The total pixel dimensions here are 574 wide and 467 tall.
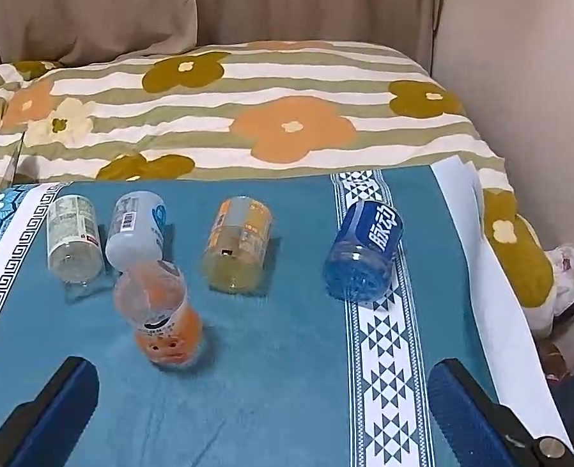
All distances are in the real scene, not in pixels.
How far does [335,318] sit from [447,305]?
11.8 centimetres

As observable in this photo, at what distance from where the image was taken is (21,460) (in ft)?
0.19

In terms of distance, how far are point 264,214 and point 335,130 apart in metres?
0.57

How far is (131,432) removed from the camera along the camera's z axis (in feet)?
0.95

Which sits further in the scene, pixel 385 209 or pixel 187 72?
pixel 187 72

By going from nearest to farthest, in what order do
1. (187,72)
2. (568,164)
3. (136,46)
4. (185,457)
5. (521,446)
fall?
(521,446) → (185,457) → (568,164) → (187,72) → (136,46)

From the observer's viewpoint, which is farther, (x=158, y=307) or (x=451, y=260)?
(x=451, y=260)

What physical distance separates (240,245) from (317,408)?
0.16 meters

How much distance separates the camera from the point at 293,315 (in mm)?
372

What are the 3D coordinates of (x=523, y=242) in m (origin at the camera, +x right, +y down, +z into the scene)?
(0.404, 0.010, 0.585)

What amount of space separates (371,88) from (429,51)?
53.0 cm

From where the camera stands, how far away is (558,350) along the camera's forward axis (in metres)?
0.75

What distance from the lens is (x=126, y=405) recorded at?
30.6 cm

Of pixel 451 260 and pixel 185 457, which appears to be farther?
pixel 451 260

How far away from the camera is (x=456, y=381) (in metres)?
0.10

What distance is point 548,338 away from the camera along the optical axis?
779mm

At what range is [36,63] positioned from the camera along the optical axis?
1291mm

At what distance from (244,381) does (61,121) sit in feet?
3.45

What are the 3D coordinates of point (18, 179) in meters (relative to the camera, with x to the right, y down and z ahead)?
(-0.673, -0.145, 0.818)

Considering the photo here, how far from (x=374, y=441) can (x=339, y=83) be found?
3.251 feet

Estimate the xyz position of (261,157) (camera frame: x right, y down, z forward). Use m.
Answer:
(-0.055, -0.167, 0.849)

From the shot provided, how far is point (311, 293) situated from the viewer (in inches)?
15.37

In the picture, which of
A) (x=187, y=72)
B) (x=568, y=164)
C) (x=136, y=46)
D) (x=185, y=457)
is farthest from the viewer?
(x=136, y=46)
